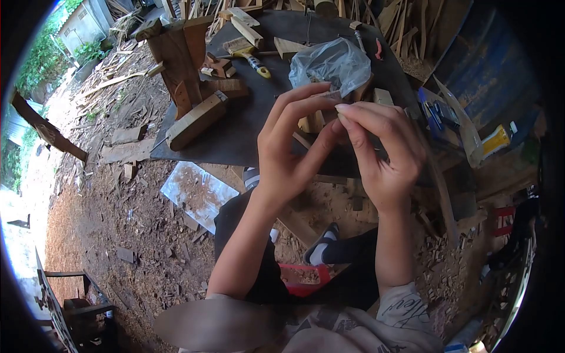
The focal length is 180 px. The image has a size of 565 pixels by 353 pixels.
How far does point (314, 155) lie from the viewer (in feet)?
0.61

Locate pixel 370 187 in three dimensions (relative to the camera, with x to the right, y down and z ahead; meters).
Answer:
(0.100, 0.012, 0.179)

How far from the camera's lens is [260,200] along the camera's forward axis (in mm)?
234

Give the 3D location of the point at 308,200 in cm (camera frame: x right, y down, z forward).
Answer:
(18.2, 14.2, 107.7)

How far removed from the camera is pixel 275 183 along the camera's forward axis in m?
0.21

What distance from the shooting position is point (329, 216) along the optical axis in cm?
103.0

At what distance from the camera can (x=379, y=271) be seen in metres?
0.28

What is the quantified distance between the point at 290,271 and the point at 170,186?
1.00 metres

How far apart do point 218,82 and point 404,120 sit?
311 millimetres

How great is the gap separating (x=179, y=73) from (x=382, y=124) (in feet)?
0.95

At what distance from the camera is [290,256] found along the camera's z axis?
1.00 meters

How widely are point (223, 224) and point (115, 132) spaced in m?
1.99

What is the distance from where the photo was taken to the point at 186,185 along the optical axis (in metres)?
1.15

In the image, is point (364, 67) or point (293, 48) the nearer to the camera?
point (364, 67)

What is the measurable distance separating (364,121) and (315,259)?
82.8 cm

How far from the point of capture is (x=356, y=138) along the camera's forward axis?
6.28 inches

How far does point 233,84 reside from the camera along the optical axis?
1.004 ft

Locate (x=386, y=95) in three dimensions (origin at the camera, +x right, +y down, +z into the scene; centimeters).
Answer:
(22.9, -17.2, 30.4)

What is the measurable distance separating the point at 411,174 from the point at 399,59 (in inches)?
104.71
